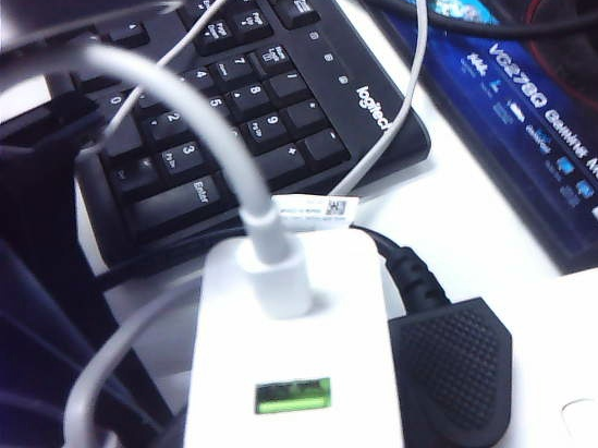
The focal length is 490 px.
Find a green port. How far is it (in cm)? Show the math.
Position in the image: (292, 397)
Opposite edges: (255, 399), (331, 392)
Apparent span = √((331 - 255)² + (399 - 392)²) = 76 px
Actual span ≈ 1.3 cm
Distance from the camera = focal length · actual span / apparent span = 490 · 1.3 / 76 = 8.4 cm
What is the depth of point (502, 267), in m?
0.216
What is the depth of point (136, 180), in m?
0.204
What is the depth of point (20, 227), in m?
0.123
